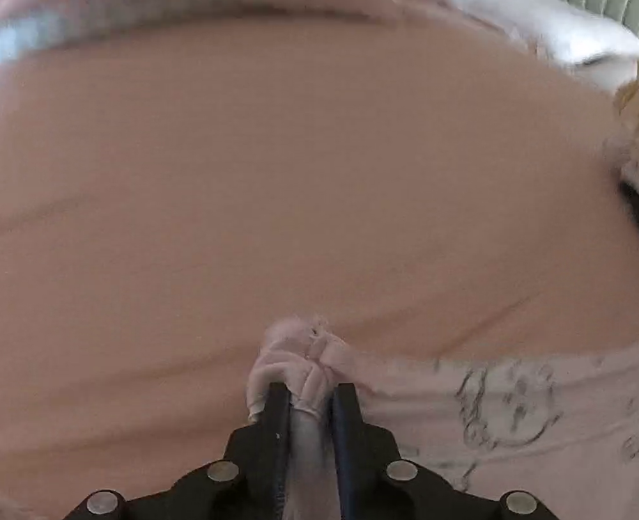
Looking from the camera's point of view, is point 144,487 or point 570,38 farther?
point 570,38

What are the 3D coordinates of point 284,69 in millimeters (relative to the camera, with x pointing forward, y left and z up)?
(278, 27, 147)

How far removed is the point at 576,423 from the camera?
127 mm

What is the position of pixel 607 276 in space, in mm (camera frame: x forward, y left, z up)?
(184, -167, -6)

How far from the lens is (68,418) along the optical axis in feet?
0.367

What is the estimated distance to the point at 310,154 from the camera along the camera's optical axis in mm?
212

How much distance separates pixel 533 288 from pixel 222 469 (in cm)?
16.1

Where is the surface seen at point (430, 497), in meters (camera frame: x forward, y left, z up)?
(0.067, -0.023, -0.047)

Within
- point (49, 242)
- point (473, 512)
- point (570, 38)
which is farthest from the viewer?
point (570, 38)

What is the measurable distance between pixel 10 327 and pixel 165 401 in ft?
0.272

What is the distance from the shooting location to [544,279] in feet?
0.576

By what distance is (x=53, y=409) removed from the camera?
11.3 cm

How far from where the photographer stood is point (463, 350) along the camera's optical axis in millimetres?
145

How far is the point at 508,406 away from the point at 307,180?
0.462 ft

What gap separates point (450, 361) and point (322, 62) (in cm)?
25.5

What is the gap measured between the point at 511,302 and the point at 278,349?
0.353ft

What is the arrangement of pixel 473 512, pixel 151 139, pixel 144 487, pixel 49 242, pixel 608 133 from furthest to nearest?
pixel 608 133 > pixel 151 139 > pixel 49 242 > pixel 144 487 > pixel 473 512

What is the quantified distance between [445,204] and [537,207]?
67mm

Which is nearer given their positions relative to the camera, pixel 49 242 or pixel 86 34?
pixel 49 242

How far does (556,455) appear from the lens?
4.71 inches

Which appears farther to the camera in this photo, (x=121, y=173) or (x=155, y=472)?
(x=121, y=173)

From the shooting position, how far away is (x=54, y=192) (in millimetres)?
179

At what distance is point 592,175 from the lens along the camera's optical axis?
25.0cm
